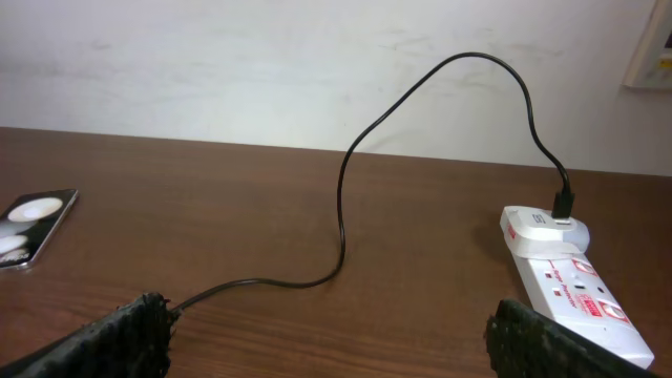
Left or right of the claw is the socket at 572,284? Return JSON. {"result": "right"}
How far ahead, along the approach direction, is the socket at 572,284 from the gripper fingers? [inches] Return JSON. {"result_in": 6.8}
